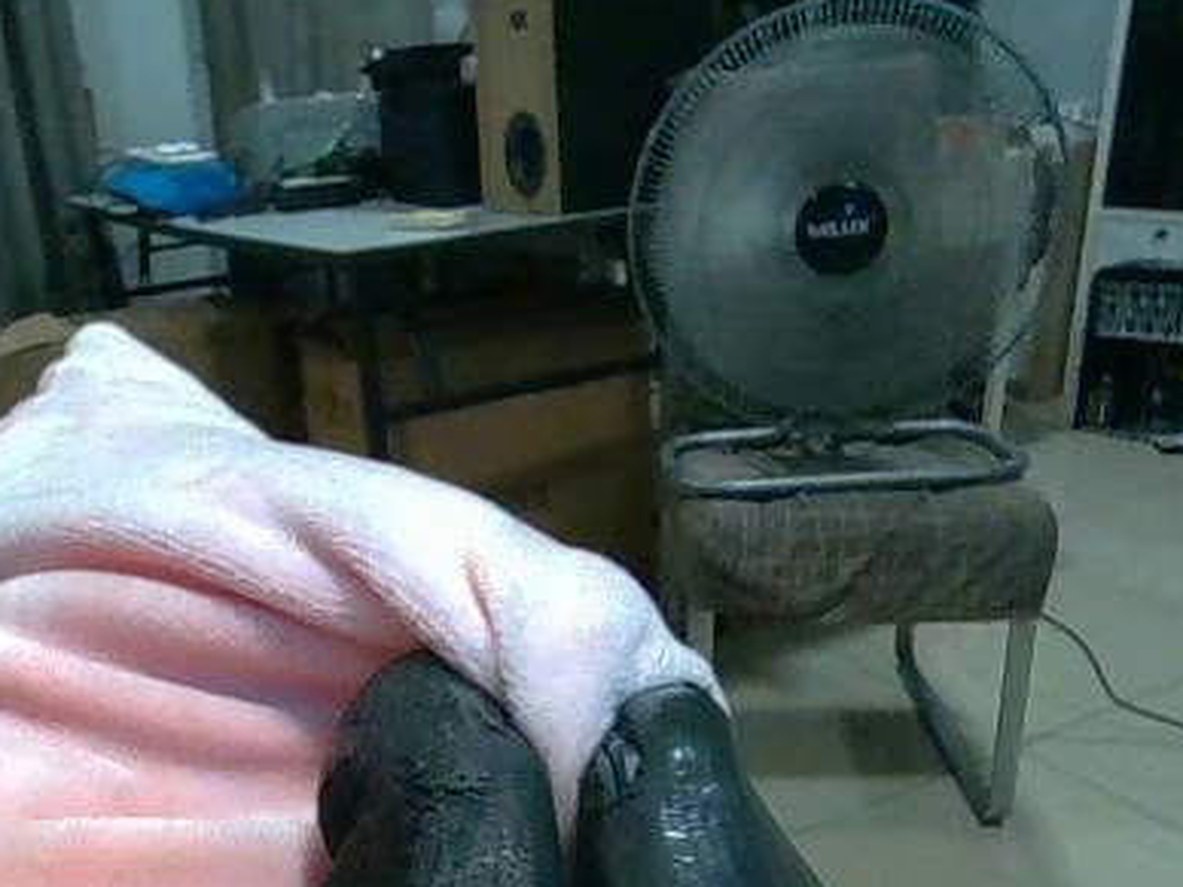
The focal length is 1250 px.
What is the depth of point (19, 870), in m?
0.096
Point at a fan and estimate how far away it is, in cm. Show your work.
Location: (849, 214)
Edges: (629, 243), (1050, 243)
Apparent span = 1050 - 629 = 421 px
Real span ~ 45.8 cm
Depth = focal length * real span / apparent span = 1250 * 45.8 / 421 = 136.0 cm
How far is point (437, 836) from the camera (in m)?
0.071
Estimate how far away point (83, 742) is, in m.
0.114
